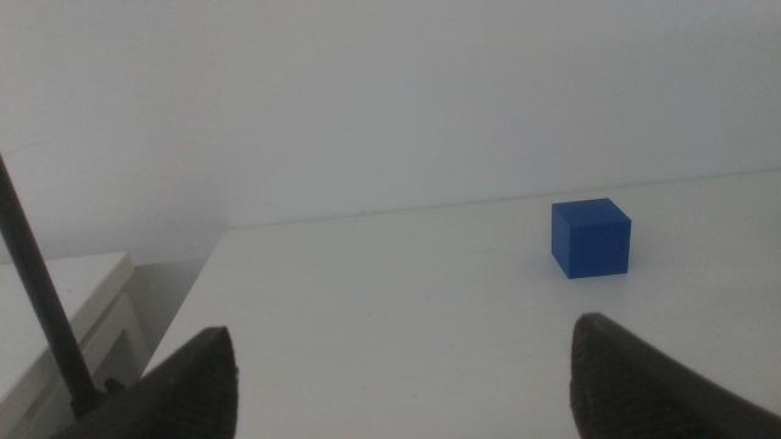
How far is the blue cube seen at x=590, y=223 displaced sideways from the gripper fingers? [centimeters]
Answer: Right 16.2cm
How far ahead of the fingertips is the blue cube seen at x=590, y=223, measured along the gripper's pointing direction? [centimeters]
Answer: 32.7cm
